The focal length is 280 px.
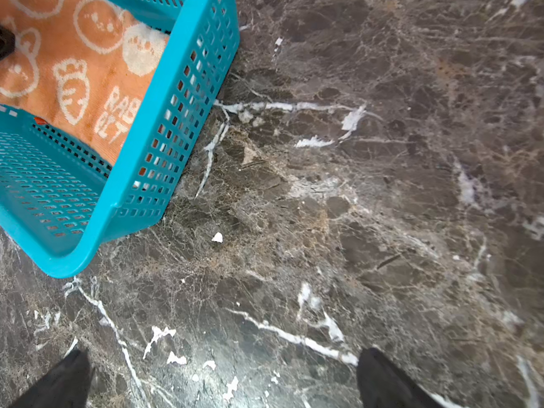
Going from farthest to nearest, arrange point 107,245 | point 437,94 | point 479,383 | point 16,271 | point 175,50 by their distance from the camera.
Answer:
point 16,271
point 107,245
point 437,94
point 479,383
point 175,50

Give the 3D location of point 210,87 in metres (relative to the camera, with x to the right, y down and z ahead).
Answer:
(-0.055, -0.095, 0.239)

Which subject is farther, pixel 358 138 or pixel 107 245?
pixel 107 245

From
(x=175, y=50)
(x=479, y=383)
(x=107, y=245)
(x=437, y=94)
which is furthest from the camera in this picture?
(x=107, y=245)

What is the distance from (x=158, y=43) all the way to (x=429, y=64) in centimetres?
22.1

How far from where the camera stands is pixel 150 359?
249mm

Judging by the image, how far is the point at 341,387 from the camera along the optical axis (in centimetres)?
20.9

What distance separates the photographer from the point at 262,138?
0.249 metres

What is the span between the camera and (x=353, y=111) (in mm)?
232

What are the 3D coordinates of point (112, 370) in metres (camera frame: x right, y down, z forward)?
(-0.162, 0.159, 0.258)

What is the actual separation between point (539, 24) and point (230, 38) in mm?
206

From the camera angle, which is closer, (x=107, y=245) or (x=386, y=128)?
(x=386, y=128)

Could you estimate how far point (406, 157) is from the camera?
0.219 meters

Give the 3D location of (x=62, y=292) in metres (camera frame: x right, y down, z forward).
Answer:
(-0.245, 0.098, 0.289)

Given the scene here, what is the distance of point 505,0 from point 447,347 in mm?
217

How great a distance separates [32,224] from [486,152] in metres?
0.319

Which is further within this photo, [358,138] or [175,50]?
[358,138]

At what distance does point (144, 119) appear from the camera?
15.6 centimetres

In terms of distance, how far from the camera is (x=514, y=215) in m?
0.199

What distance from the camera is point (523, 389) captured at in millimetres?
187

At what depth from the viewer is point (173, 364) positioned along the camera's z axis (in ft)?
0.795

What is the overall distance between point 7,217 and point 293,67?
258 mm

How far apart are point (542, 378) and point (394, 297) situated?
0.256ft
